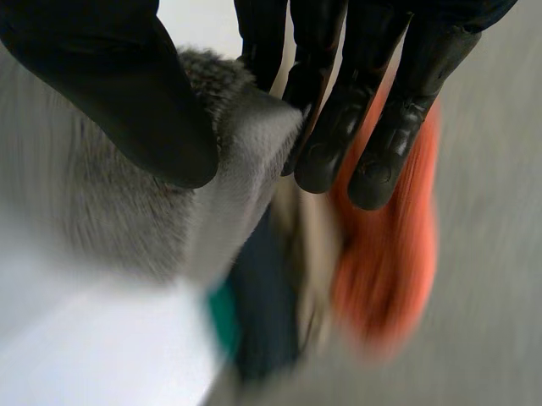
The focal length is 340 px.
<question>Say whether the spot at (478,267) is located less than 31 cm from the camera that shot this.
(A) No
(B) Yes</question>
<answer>A</answer>
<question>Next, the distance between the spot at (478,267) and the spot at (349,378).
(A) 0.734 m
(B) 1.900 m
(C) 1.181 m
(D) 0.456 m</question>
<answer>D</answer>
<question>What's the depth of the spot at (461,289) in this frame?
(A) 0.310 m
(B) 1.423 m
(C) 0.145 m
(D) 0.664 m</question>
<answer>D</answer>
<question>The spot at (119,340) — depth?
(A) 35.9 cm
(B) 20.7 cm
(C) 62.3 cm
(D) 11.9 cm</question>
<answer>B</answer>
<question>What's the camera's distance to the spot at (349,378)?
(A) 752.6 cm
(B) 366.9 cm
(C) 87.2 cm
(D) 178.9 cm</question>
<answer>C</answer>
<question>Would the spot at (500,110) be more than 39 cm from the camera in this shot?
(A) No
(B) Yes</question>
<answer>B</answer>
